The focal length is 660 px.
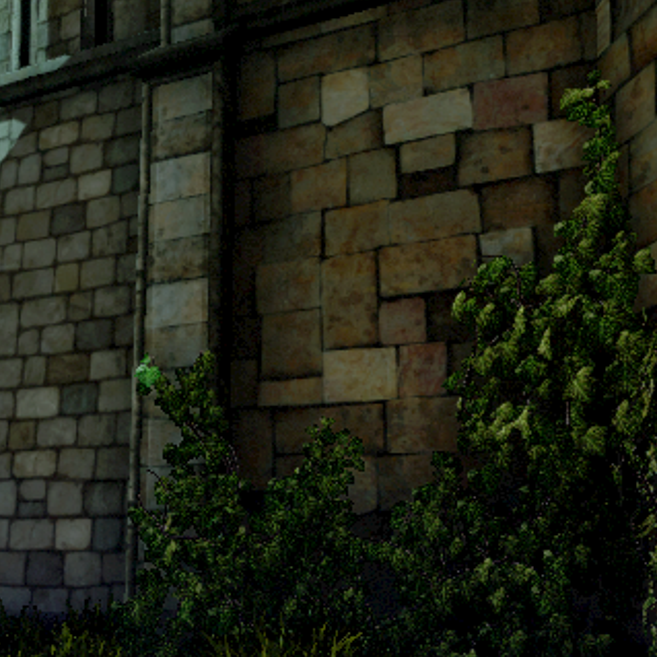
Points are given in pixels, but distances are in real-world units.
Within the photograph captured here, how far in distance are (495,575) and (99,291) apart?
4.33m

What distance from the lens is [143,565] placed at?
15.8 ft

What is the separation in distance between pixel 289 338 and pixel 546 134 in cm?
254

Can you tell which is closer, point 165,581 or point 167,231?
point 165,581

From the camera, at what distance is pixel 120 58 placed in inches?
278

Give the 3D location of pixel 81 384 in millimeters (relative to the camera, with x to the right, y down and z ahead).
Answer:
(-2358, 536, 5993)

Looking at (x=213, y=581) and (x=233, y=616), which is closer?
(x=233, y=616)

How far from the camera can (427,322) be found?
5.50m

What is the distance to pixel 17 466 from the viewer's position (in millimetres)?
5847

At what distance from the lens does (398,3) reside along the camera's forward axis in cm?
659

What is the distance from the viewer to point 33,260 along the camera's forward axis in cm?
661

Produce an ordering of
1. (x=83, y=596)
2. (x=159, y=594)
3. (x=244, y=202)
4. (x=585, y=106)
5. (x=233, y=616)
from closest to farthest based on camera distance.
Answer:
(x=233, y=616), (x=159, y=594), (x=83, y=596), (x=585, y=106), (x=244, y=202)

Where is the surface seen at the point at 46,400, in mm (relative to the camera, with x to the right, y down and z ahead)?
(-2732, 698, 6018)

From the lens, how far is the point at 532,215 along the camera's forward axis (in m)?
5.63

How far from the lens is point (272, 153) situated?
6.38 metres

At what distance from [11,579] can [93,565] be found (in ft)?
2.96

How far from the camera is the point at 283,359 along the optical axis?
566 cm

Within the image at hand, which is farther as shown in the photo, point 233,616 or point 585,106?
point 585,106

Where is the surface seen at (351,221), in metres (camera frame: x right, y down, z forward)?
(0.14, -0.85, 5.96)

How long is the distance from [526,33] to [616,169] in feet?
4.92

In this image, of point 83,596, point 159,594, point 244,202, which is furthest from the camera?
point 244,202

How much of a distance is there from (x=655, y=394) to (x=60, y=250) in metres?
5.32

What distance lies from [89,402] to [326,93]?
3532mm
